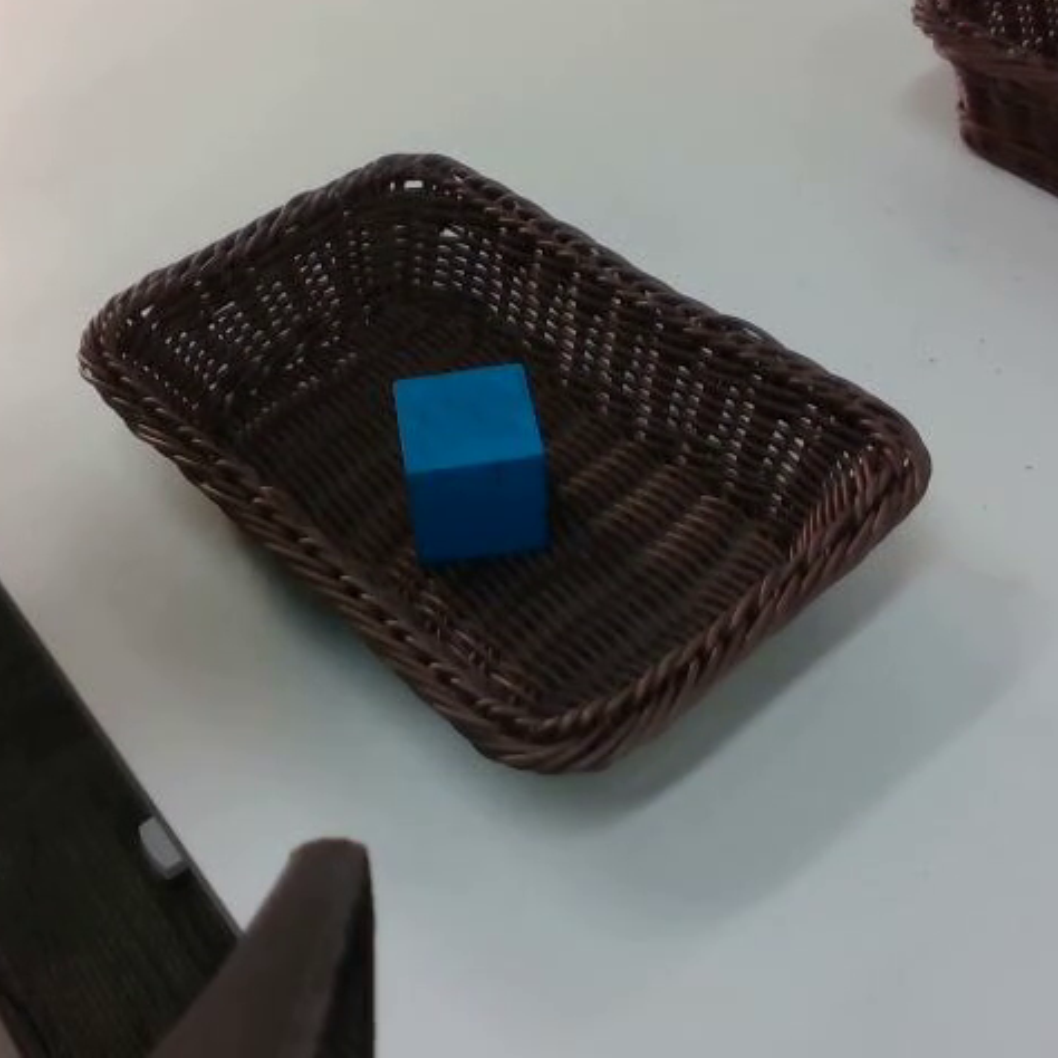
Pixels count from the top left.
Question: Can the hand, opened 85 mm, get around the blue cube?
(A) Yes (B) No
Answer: (A)

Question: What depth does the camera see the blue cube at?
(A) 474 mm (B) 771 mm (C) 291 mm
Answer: (A)

